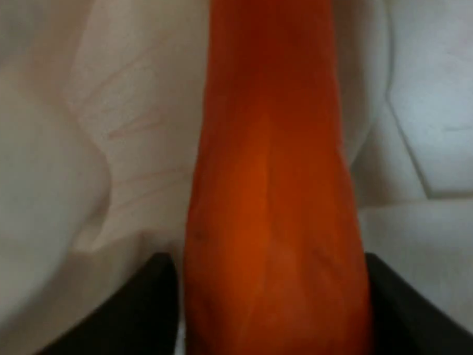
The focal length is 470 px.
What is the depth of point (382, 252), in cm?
12.6
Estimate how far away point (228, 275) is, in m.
0.08
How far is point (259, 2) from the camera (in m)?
0.10
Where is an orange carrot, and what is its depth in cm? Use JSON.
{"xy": [277, 282], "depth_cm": 7.8}
